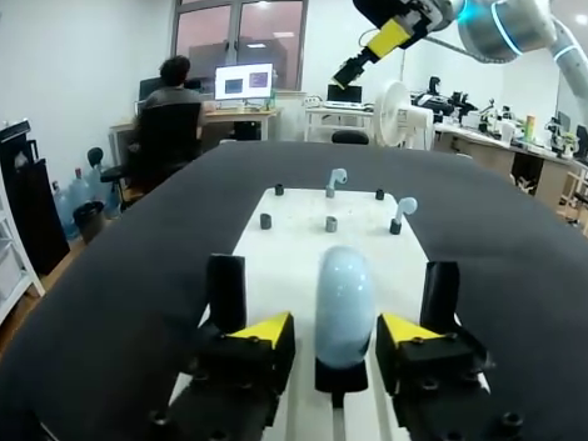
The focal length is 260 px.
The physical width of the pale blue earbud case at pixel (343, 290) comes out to 2.3 cm.
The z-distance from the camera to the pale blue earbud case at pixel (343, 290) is 9.2 cm.
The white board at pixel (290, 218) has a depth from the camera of 25.8 cm.
